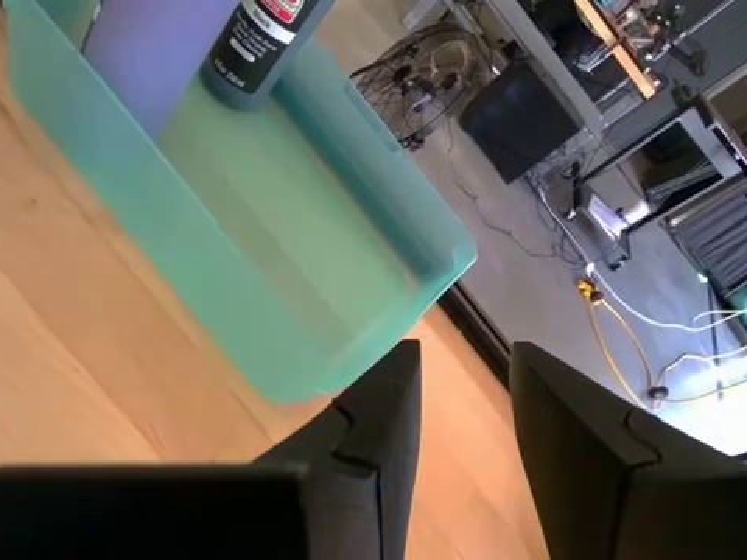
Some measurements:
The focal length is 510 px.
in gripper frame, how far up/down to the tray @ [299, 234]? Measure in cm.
The up/down move of the end effector in its own frame that lines it up with the tray @ [299, 234] is 4.2 cm down.

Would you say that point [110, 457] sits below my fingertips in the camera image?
Yes.

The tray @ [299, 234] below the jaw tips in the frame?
No.

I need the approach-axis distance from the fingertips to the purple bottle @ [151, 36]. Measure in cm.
The axial distance from the jaws to the purple bottle @ [151, 36] is 15.6 cm.

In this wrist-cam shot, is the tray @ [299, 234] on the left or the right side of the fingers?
Horizontally, the tray @ [299, 234] is offset from the gripper to the left.

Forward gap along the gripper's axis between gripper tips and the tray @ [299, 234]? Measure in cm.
The forward distance from the fingertips along the gripper's axis to the tray @ [299, 234] is 24.8 cm.

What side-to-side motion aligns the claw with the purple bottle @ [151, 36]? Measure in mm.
The left/right displacement of the purple bottle @ [151, 36] relative to the tool tip is 135 mm to the left.

